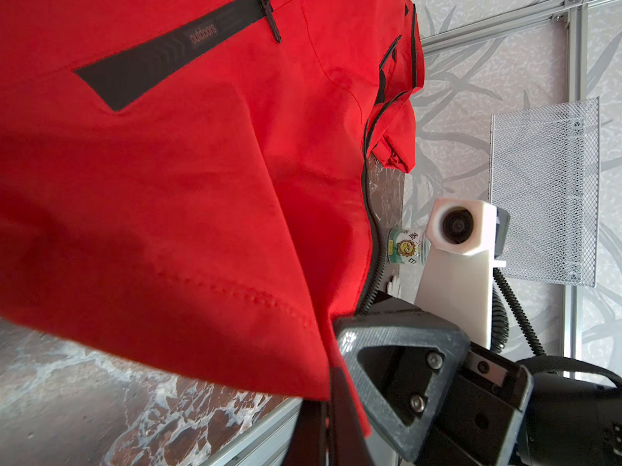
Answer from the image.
From the camera, how far is the spot at <250, 91> (meters)? -> 0.209 m
From the camera, how far is the spot at <193, 99> (meters)? -> 0.162 m
From the camera, how far is the spot at <297, 38> (meters)? -> 0.241 m
From the camera, how far is the spot at <101, 123> (meters)? -> 0.127 m
From the camera, how far is the spot at <331, 376> (meters)? -> 0.084 m
From the camera, how far is the spot at <554, 83> (meters)? -> 0.591 m
Give me the range from the camera to the spot at <357, 275>. In meters, please. -> 0.121 m
how far the spot at <101, 123> from the spot at <357, 275>
In meters, please. -> 0.135 m
